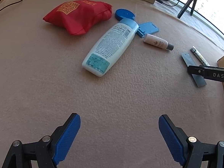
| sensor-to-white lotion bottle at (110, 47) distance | 7.0 inches |
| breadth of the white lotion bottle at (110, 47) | 1.8 inches |
